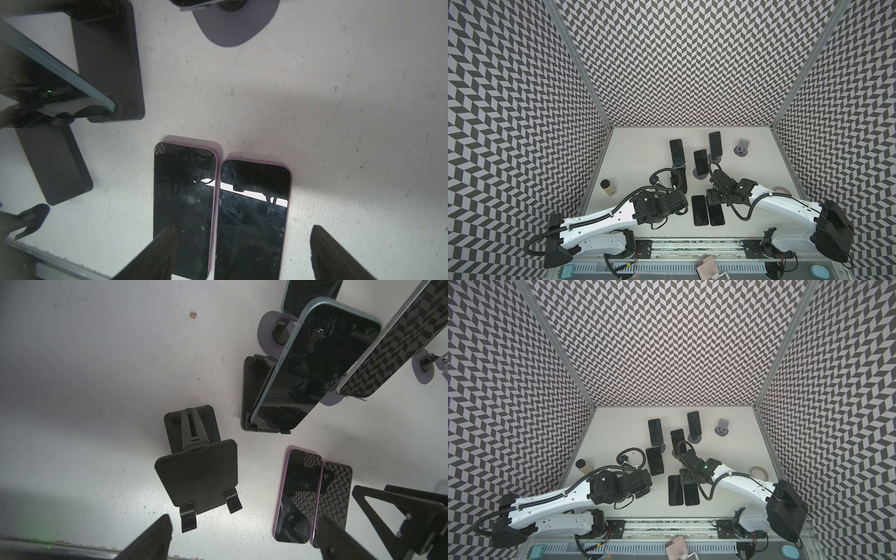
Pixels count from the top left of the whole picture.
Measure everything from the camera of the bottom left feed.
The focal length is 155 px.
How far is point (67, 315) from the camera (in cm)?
20.0
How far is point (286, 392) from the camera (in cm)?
17.6
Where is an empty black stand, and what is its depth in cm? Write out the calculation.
Pixel: (198, 470)
Edges: (160, 480), (237, 447)
Span in pixels = sqrt((237 - 160)**2 + (480 - 447)**2) = 84 px
Actual span ~ 7.1 cm
Distance = focal length * actual span / span in pixels = 155 * 7.1 / 84 = 13.1 cm
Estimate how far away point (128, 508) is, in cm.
20.7
